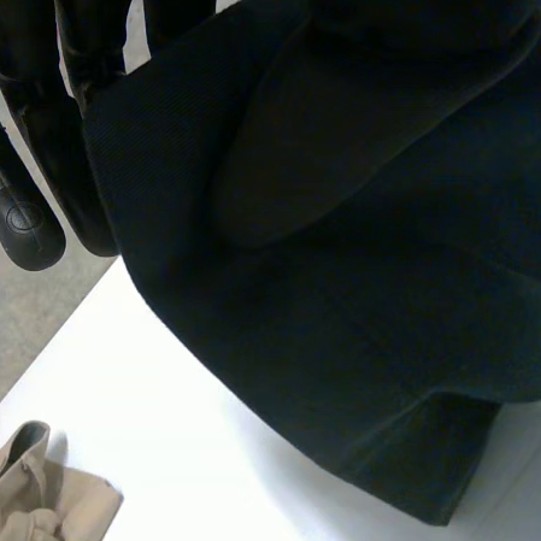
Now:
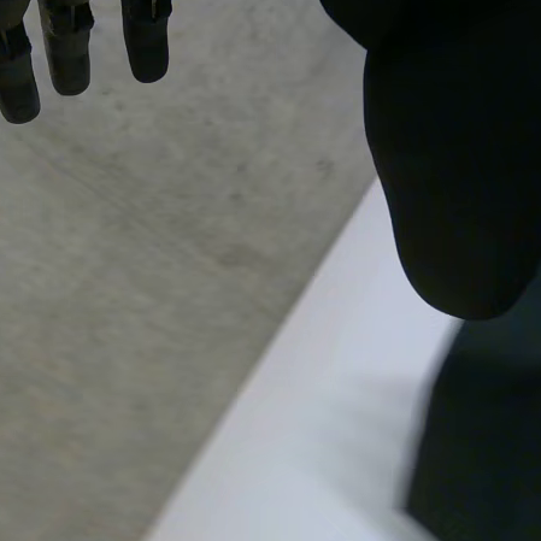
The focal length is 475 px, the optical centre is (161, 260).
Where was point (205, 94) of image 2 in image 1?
out of view
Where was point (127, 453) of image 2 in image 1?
[18, 286]
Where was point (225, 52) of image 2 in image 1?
out of view
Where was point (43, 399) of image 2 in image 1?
out of view
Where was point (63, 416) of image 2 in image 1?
out of view
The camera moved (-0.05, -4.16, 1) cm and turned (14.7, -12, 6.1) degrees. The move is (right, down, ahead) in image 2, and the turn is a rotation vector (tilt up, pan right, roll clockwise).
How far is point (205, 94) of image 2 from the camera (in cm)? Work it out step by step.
In image 1: out of view, so can't triangulate
Estimated depth ≈ 66.2 cm
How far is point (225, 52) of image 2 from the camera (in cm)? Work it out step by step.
In image 1: out of view, so can't triangulate
Estimated depth ≈ 67.0 cm
